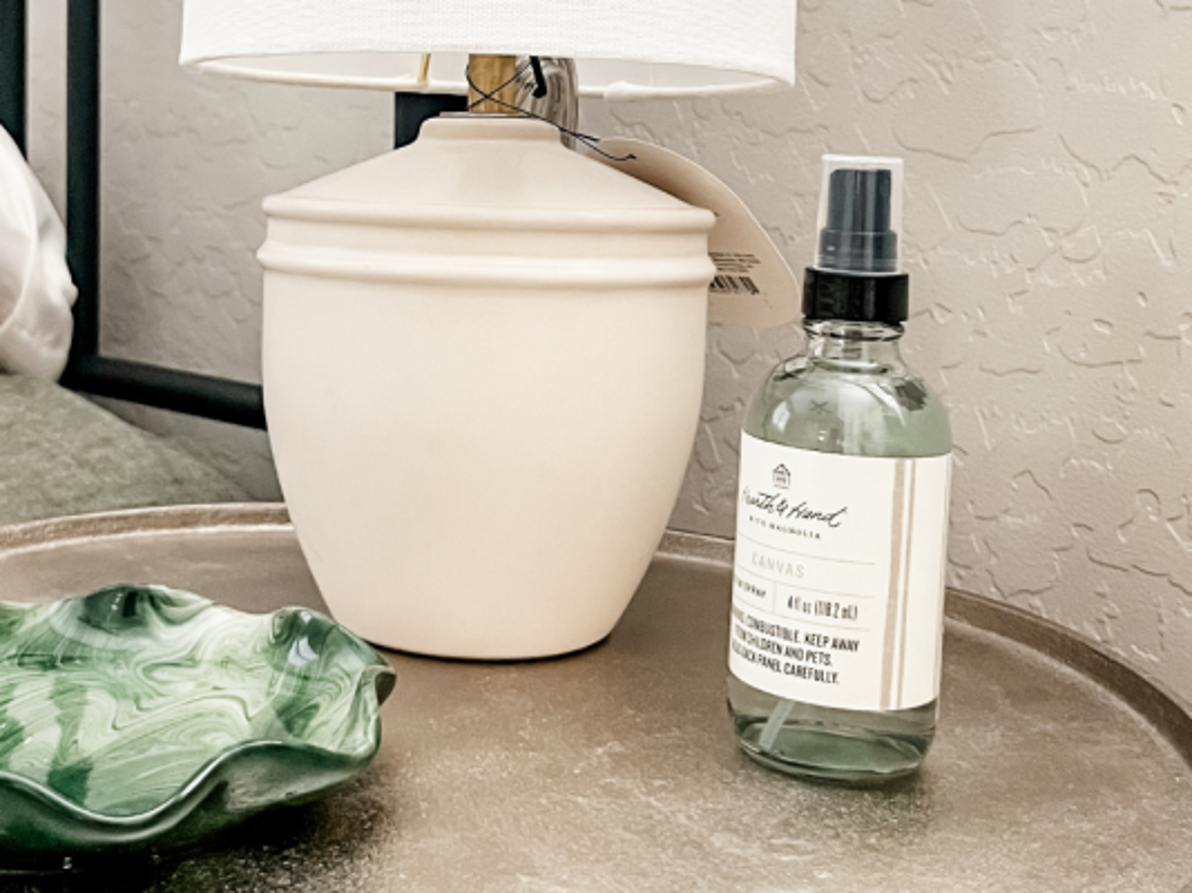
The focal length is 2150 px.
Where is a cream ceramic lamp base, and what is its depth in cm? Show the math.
Pixel: (483, 387)
Edges: (469, 653), (492, 121)
Size in pixels = √((492 - 469)² + (653 - 121)²) = 532 px
Real size ≈ 13.6 cm
Distance from the camera = focal length · real size / size in pixels = 2150 · 13.6 / 532 = 55.0 cm
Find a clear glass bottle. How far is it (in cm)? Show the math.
Pixel: (842, 516)
Edges: (829, 778), (860, 161)
Size in pixels = √((860 - 829)² + (778 - 161)²) = 618 px
Real size ≈ 14.1 cm
Distance from the camera = focal length · real size / size in pixels = 2150 · 14.1 / 618 = 49.1 cm
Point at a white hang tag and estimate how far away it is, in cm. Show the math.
Pixel: (728, 244)
Edges: (641, 141), (791, 320)
Size in pixels = √((791 - 641)² + (320 - 141)²) = 234 px
Real size ≈ 6.6 cm
Distance from the camera = focal length · real size / size in pixels = 2150 · 6.6 / 234 = 60.6 cm
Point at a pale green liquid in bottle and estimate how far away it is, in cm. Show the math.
Pixel: (842, 423)
Edges: (829, 780), (851, 322)
Size in pixels = √((851 - 829)² + (780 - 322)²) = 459 px
Real size ≈ 10.6 cm
Distance from the camera = focal length · real size / size in pixels = 2150 · 10.6 / 459 = 49.7 cm
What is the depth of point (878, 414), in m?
0.486
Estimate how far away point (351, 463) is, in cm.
55.9
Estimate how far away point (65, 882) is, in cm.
43.9
